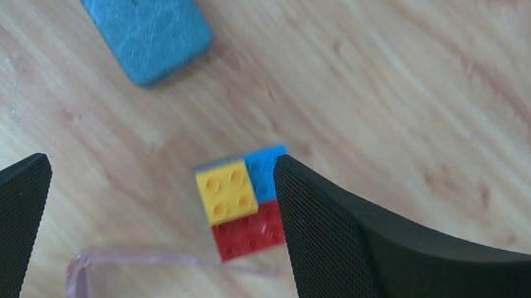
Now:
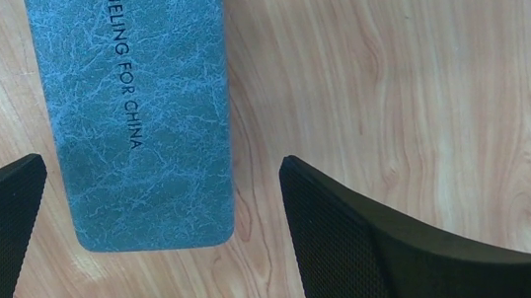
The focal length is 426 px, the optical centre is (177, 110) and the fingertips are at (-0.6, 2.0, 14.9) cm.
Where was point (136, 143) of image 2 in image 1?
[135, 2]
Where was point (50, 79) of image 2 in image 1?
out of view
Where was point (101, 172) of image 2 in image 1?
[125, 28]
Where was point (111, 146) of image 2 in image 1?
[125, 11]
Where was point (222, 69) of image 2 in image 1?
out of view
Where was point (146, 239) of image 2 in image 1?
[166, 56]
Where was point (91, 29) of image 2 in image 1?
out of view
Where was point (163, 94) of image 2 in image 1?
out of view
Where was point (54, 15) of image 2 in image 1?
out of view
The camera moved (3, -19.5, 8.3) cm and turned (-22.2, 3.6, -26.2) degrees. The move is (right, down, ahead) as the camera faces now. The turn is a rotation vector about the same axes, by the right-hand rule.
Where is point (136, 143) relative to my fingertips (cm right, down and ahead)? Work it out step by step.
Same point in image 1: (135, 2)
Lens distortion: small
With the camera's turn undone = (135, 2) rotated by (22.2, -3.6, 26.2) degrees = (203, -216)
Parallax in y = -216 - 143 = -359 px
Pixels from centre = -216 - 110 = -326 px
Depth = (focal length * move down - pixels from centre * move ahead) / parallax = (426 * (-19.5) - (-326) * 8.3) / (-359) = (-8307 - (-2705.8)) / (-359) = -5601.2 / (-359) = 15.6 cm
Right of the camera = (x - centre x) * depth / focal length = (136 - 177) * 15.6 / 426 = -1.5 cm
Down from the camera = (y - centre y) * depth / focal length = (143 - 110) * 15.6 / 426 = 1.2 cm
From the fingertips = (right, down, depth) - fingertips = (-1.5, 1.2, 15.6) - (-0.6, 2.0, 14.9) = (-0.9, -0.8, 0.7) cm
If I closed now, would that point be between the fingertips? maybe
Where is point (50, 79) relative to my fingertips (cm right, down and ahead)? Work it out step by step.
Same point in image 1: out of view, so can't triangulate
Depth ≈ 14.9 cm
Right of the camera = (x - centre x) * depth / focal length = (50 - 177) * 14.9 / 426 = -4.4 cm
Down from the camera = (y - centre y) * depth / focal length = (79 - 110) * 14.9 / 426 = -1.1 cm
From the fingertips = (right, down, depth) - fingertips = (-4.4, -1.1, 14.9) - (-0.6, 2.0, 14.9) = (-3.8, -3.1, 0.0) cm
If I closed now, would that point be between the fingertips? no
